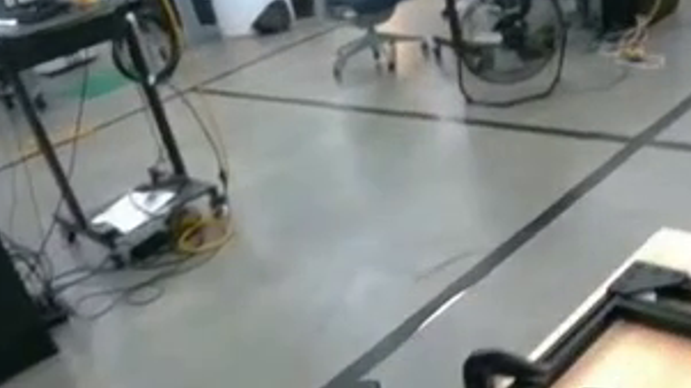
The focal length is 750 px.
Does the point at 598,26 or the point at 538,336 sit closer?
the point at 538,336

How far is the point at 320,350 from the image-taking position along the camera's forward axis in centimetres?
227.9

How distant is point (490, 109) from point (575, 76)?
0.530m

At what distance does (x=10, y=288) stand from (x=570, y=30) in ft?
11.859

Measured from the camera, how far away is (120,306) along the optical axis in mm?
2847

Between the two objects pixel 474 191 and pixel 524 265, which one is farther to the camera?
pixel 474 191

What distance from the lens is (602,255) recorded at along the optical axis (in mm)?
2364

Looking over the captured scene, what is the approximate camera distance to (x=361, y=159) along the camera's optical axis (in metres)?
3.630

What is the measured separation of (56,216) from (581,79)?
2695 millimetres

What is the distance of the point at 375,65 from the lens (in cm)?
501.2

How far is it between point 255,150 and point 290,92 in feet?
2.983

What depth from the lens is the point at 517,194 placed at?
291.0 cm

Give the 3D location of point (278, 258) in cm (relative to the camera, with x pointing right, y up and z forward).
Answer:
(-25.2, -25.3, 290.6)

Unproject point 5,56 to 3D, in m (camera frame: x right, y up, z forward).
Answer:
(-1.241, 0.496, 2.920)

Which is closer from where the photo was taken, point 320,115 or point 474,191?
point 474,191

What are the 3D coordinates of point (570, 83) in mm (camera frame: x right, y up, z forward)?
(1186, 575, 3904)

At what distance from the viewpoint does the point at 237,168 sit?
12.794 feet

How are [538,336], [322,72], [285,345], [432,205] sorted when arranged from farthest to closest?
[322,72]
[432,205]
[285,345]
[538,336]

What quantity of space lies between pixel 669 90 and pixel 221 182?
2.157m

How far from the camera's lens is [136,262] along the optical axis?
315.1 centimetres

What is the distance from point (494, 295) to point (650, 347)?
1669mm

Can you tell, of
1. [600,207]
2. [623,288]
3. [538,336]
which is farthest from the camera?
[600,207]

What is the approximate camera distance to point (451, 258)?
2.587m
